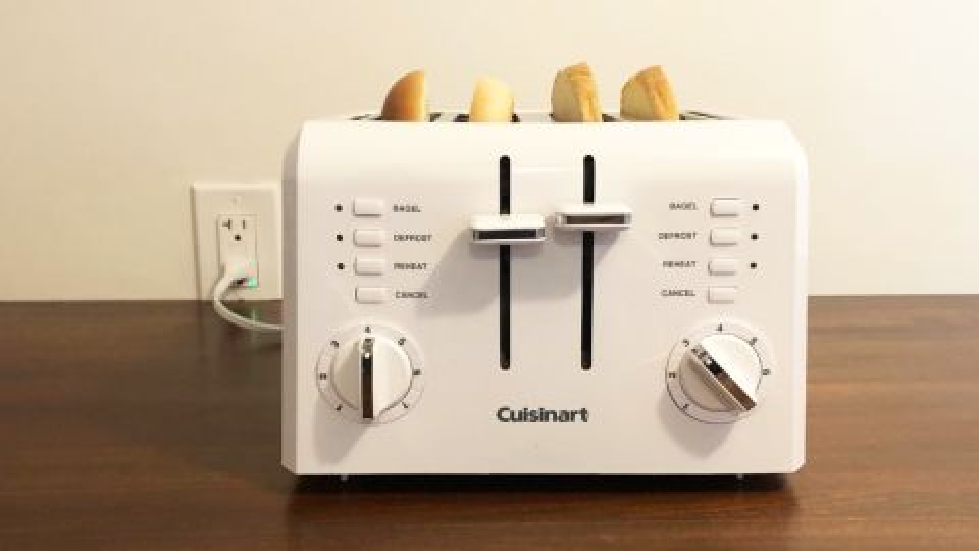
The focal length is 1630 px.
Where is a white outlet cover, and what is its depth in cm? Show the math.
Position in the image: (266, 233)
Edge pixels: (227, 182), (251, 298)
Size in pixels = sqrt((251 - 227)**2 + (298 - 182)**2) = 118 px
Real size ~ 10.1 cm
Distance = focal length * real size / size in pixels = 1630 * 10.1 / 118 = 139.5 cm
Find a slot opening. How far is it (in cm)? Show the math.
Position in the image: (504, 268)
Edge pixels: (504, 156), (504, 370)
Size in pixels = 370 - 156 = 214 px
Real size ~ 11.9 cm
Distance = focal length * real size / size in pixels = 1630 * 11.9 / 214 = 90.6 cm
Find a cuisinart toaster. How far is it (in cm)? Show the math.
Position in the image: (543, 296)
Edge pixels: (286, 301), (804, 296)
Size in pixels = sqrt((804 - 286)**2 + (301 - 296)**2) = 518 px
Real size ~ 28.6 cm
Distance = focal length * real size / size in pixels = 1630 * 28.6 / 518 = 90.0 cm
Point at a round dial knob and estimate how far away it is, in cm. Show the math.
Position in the image: (718, 374)
Edge pixels: (674, 401), (759, 347)
Size in pixels = sqrt((759 - 674)**2 + (401 - 347)**2) = 101 px
Real size ~ 5.6 cm
Distance = focal length * real size / size in pixels = 1630 * 5.6 / 101 = 90.4 cm
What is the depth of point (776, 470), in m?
0.908
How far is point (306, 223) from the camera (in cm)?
89.3
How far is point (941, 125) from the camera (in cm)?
140.4
